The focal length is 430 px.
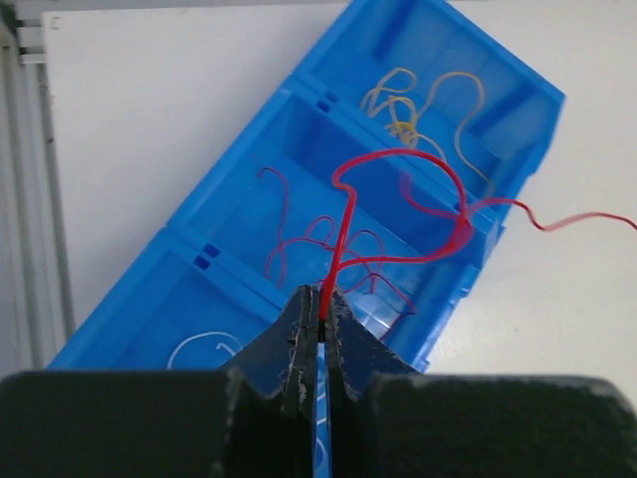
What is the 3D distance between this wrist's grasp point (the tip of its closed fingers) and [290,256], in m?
0.269

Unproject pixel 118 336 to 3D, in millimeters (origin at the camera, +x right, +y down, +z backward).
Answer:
(-150, 73, -326)

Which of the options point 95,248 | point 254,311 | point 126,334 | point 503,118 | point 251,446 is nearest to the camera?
point 251,446

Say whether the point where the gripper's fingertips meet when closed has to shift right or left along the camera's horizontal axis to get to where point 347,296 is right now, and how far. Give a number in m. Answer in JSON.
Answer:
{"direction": "right", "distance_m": 0.027}

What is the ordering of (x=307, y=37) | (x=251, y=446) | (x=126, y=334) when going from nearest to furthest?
(x=251, y=446) → (x=126, y=334) → (x=307, y=37)

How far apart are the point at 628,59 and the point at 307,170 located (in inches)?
18.27

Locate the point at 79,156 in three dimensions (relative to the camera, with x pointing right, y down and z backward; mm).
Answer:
(-222, -76, -404)

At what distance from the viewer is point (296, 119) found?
364mm

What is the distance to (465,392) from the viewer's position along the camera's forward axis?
0.106 feet

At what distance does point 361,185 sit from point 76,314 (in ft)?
0.910

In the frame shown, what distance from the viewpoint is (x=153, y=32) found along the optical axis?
1.443ft

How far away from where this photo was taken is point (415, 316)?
41.0 centimetres

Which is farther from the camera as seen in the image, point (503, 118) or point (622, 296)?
point (622, 296)

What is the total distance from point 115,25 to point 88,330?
1.049 ft

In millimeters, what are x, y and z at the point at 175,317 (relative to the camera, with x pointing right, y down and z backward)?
(-128, 70, -389)

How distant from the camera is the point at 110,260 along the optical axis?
39.2cm

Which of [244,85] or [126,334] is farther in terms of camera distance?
[244,85]

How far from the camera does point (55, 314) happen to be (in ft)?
1.248

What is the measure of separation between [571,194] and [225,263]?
1.361ft

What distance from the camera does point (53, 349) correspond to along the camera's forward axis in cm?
37.8

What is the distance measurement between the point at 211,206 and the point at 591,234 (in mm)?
428

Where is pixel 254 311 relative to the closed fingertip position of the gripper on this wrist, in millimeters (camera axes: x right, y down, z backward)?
(-45, 29, -145)

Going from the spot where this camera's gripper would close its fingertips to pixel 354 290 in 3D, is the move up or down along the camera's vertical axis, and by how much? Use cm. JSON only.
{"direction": "down", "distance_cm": 3.0}

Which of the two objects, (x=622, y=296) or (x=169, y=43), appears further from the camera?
(x=622, y=296)

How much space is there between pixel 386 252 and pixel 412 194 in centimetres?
9.4

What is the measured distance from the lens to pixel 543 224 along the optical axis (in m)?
0.479

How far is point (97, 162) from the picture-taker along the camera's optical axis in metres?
0.406
